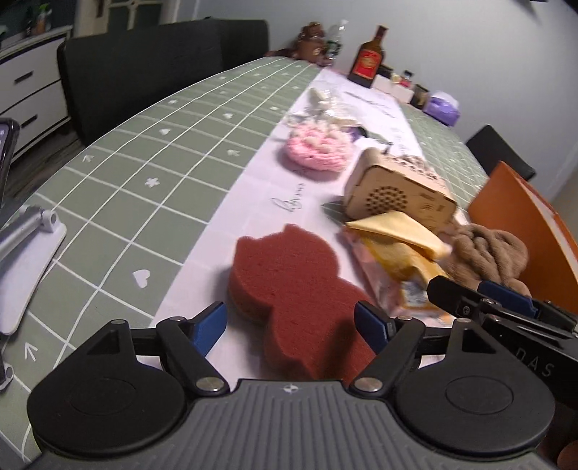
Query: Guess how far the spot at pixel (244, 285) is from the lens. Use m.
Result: 0.160
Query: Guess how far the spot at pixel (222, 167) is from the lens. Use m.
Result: 0.279
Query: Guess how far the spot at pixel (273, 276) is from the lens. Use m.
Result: 0.170
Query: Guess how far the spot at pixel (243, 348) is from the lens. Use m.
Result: 0.163
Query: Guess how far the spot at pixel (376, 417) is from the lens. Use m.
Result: 0.048
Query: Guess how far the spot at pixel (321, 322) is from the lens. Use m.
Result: 0.155
